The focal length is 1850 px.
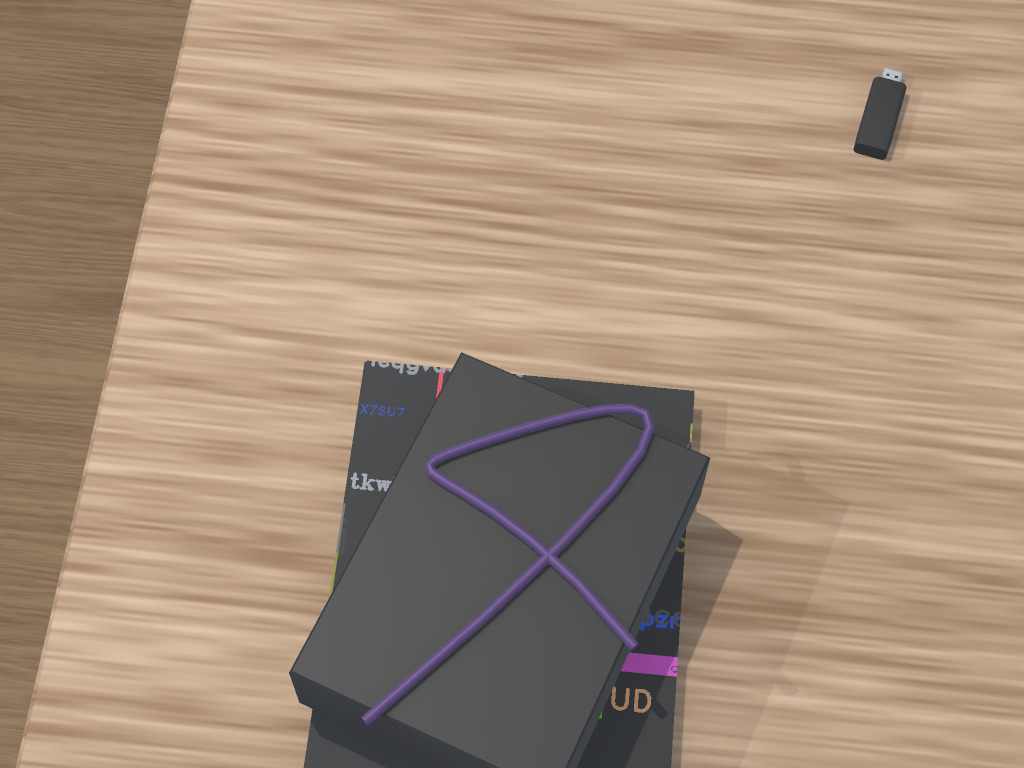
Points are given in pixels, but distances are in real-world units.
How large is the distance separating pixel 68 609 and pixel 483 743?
0.169m

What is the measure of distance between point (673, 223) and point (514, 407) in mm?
131

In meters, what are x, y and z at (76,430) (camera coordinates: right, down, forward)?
(-0.352, 0.038, 1.491)

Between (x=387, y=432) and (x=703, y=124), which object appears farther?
(x=703, y=124)

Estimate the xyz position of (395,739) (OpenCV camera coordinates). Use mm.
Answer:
(-39, 119, 619)

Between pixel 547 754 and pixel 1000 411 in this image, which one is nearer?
pixel 547 754

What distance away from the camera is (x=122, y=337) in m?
0.712

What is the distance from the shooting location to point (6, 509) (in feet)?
4.794

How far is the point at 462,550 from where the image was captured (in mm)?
623

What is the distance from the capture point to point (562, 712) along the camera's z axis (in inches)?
23.57

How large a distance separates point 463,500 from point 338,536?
5.9 centimetres

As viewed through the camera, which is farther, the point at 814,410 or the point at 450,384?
the point at 814,410

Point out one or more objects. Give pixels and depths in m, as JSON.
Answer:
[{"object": "box", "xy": [469, 559], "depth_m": 0.621}]

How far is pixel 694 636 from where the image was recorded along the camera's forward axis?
661mm

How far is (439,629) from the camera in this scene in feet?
2.004

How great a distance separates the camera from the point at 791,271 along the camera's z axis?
0.726 metres

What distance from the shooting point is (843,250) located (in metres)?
0.731

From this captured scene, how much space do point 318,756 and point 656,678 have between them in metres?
0.119
